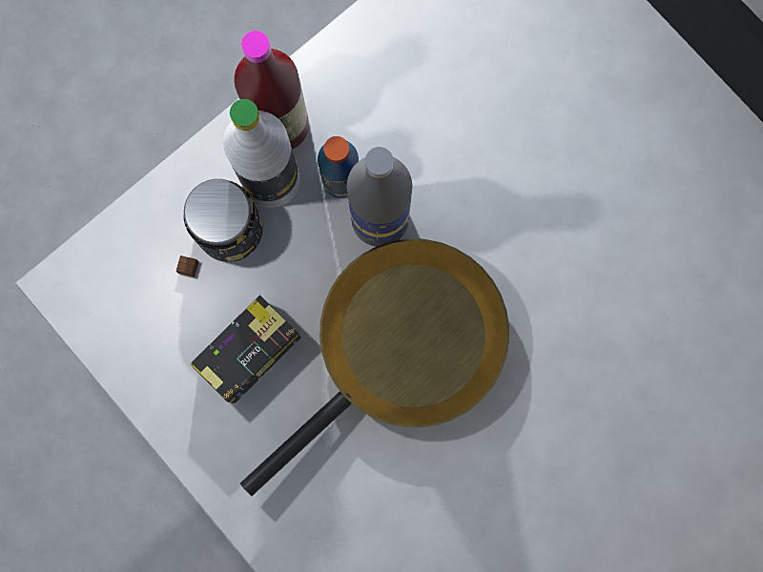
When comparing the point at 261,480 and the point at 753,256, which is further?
the point at 753,256

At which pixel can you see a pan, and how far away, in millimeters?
(404, 341), 1456 millimeters

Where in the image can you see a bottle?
(337, 165)

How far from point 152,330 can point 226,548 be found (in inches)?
35.07

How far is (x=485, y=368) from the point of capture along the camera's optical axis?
1.436 metres

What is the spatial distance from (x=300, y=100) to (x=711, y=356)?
24.42 inches

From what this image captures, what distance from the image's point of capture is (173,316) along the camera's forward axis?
4.809 ft

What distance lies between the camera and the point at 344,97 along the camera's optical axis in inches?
59.38

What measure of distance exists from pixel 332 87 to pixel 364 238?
219mm

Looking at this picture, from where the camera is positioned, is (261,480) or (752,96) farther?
(752,96)

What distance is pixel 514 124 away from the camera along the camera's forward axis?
1503 mm

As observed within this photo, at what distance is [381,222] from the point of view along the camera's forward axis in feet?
4.333

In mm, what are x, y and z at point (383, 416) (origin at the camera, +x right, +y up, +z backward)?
(3, -163, -1409)

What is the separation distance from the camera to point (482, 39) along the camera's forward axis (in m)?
1.520

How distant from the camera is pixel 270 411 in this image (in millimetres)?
1448

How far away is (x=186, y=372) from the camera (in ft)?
4.774

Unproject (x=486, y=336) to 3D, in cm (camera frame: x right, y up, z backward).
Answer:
(13.6, -6.5, -145.4)

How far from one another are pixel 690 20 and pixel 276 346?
68.5cm
